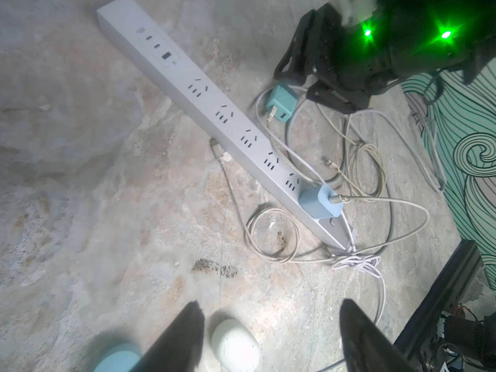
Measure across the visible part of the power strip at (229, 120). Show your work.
True size ≈ 5.1 cm
Edges: (213, 137), (240, 110)
Apparent size = √((240 − 213)² + (137 − 110)²) = 38 px
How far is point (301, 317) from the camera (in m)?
0.309
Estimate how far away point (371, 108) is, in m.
0.487
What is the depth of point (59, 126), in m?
0.221
